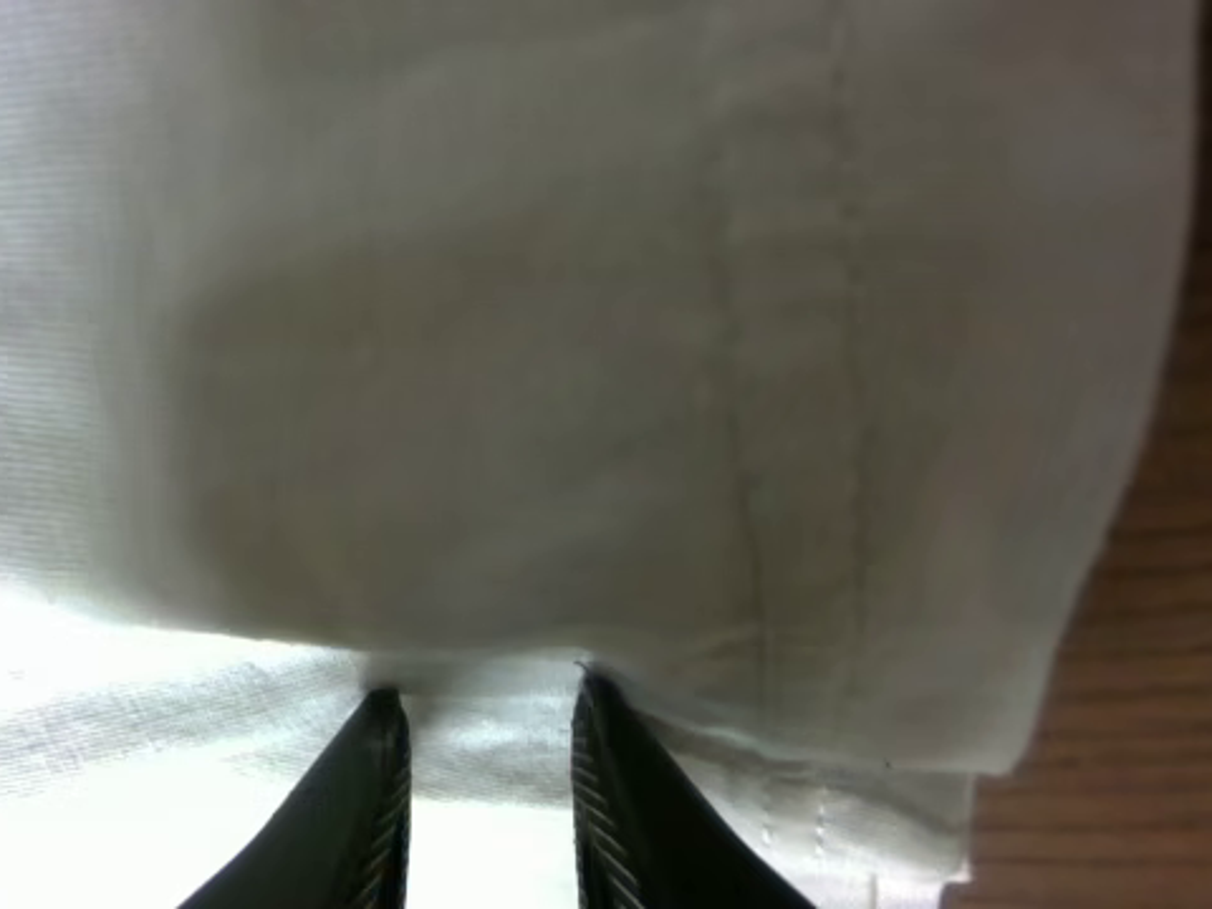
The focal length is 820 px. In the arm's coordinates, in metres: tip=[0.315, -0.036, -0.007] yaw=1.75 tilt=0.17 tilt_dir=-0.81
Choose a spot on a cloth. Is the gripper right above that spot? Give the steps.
Cloth: at (652, 438)
Where the gripper would land: (485, 741)
Gap right in the picture ≈ 0.015 m
Gap up in the picture ≈ 0.043 m
Picture right, in the arm's axes = (cos(yaw), sin(yaw)) = (cos(1.75), sin(1.75)) = (-0.178, 0.984)
Picture up, in the arm's axes = (-sin(yaw), cos(yaw)) = (-0.984, -0.178)
Move = gap right · picture right + gap up · picture up = 0.015 · (-0.178, 0.984) + 0.043 · (-0.984, -0.178) = (-0.045, 0.007) m
Target = tip + move = (0.315, -0.036) + (-0.045, 0.007) = (0.270, -0.029) m
Length of the move = √((-0.045)² + 0.007²) = 0.046 m
Lined up (within 0.02 m)? 0.046 ≥ 0.02, so no
